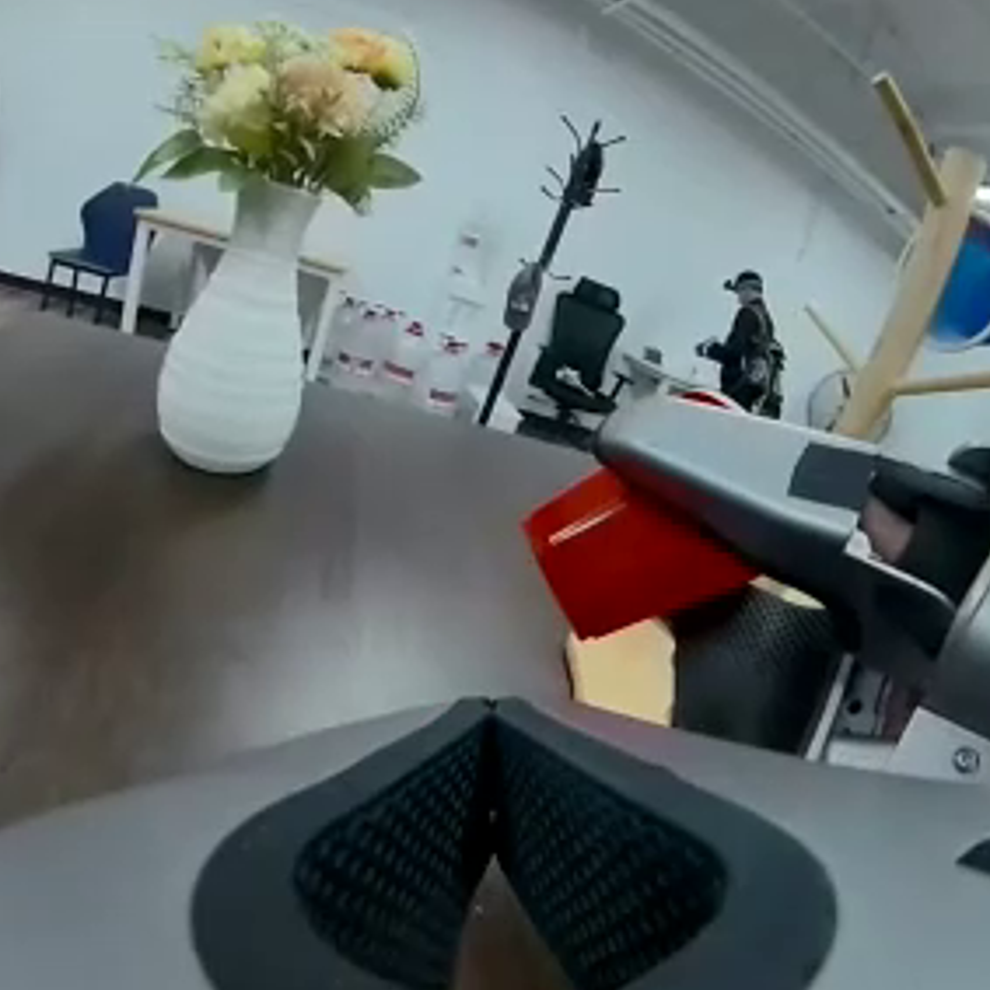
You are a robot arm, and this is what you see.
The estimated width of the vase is 8 cm.
